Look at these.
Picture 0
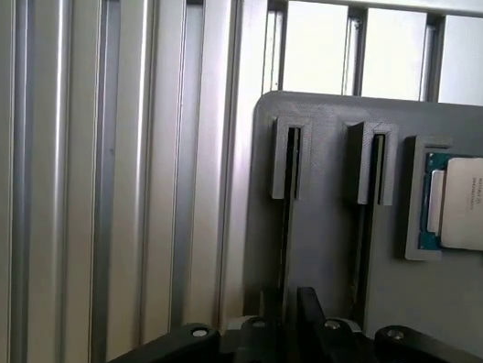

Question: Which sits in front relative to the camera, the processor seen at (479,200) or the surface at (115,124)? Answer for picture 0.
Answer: The processor seen at (479,200).

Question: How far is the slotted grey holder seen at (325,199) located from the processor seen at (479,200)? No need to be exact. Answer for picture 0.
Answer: 7 cm.

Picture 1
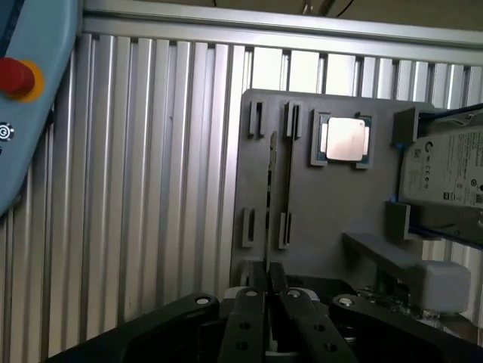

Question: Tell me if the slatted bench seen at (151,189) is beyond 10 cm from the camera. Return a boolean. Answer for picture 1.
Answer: True

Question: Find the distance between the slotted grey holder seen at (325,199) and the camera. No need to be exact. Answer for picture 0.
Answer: 17 cm.

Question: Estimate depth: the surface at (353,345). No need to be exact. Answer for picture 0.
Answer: 9 cm.

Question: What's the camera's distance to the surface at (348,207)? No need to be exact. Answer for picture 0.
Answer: 17 cm.

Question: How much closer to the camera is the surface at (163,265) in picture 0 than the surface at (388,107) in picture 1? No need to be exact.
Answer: 13 cm.

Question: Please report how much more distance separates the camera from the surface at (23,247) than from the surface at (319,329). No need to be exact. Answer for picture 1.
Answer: 23 cm.

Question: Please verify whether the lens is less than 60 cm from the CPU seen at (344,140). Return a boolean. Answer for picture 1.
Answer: True

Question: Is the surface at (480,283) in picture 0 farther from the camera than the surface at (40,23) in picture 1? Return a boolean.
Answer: False

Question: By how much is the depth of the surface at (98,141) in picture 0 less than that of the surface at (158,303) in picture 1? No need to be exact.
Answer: 13 cm.

